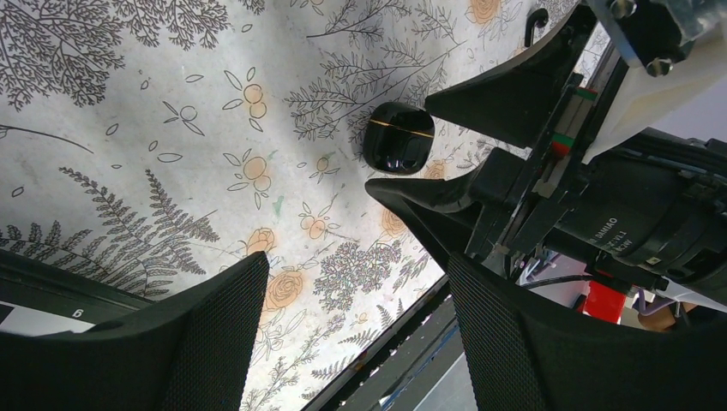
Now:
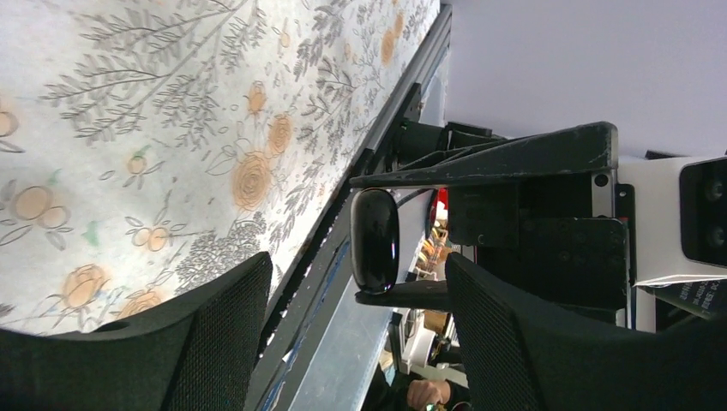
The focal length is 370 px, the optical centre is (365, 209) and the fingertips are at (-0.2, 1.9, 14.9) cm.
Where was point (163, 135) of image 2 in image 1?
[346, 148]
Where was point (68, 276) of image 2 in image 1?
[254, 231]
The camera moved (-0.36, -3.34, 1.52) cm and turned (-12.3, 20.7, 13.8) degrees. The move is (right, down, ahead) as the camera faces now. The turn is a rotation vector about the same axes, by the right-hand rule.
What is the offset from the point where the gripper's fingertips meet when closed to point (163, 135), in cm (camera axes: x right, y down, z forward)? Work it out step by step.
Match in image 1: (346, 148)
Lens distortion: small
Corrected for the turn = (346, 148) rotated by (12.3, -20.7, -13.8) degrees = (170, 77)
Shift in y = 77 − 135 = -58 px
Pixels from centre = 77 − 209 = -132 px
Depth = (focal length × move down − pixels from centre × move ahead) ÷ shift = (370 × (-3.34) − (-132) × 1.52) ÷ (-58) = (-1235.8 − (-200.64)) ÷ (-58) = -1035.16 ÷ (-58) = 17.8 cm
Right of the camera = (x − centre x) × depth ÷ focal length = (163 − 365) × 17.8 ÷ 370 = -9.7 cm
Down from the camera = (y − centre y) × depth ÷ focal length = (135 − 209) × 17.8 ÷ 370 = -3.6 cm
Offset = (right, down, depth) − fingertips = (-9.7, -3.6, 17.8) − (-0.2, 1.9, 14.9) = (-9.5, -5.5, 2.9) cm
Between the fingers? no
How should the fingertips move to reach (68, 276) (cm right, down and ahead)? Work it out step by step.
Match in image 1: (254, 231)
Lens distortion: small
Corrected for the turn = (254, 231) rotated by (12.3, -20.7, -13.8) degrees = (83, 197)
Shift in y = 197 − 276 = -79 px
Pixels from centre = 197 − 209 = -12 px
Depth = (focal length × move down − pixels from centre × move ahead) ÷ shift = (370 × (-3.34) − (-12) × 1.52) ÷ (-79) = (-1235.8 − (-18.24)) ÷ (-79) = -1217.56 ÷ (-79) = 15.4 cm
Right of the camera ≈ -12.6 cm
Down from the camera ≈ 2.9 cm
Offset = (right, down, depth) − fingertips = (-12.6, 2.9, 15.4) − (-0.2, 1.9, 14.9) = (-12.4, 1.0, 0.5) cm
Between the fingers? no
